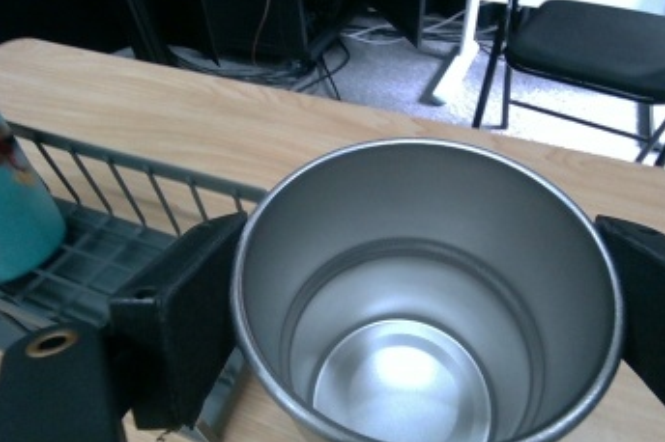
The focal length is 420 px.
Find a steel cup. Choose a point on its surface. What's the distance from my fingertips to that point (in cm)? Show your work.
Where the fingertips would meet: at (407, 242), depth ≈ 11.2 cm
Steel cup: at (430, 298), depth ≈ 12.9 cm
Ahead = object depth − fingertip depth = 12.9 − 11.2 = 1.7 cm
Right of the fingertips ≈ 0.8 cm
Down from the fingertips ≈ 1.8 cm
Straight-line distance = √(ahead² + right² + down²) = √(1.7² + 0.8² + 1.8²) = 2.6 cm
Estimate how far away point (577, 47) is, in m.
0.90
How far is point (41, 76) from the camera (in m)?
0.49
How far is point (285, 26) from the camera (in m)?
1.56
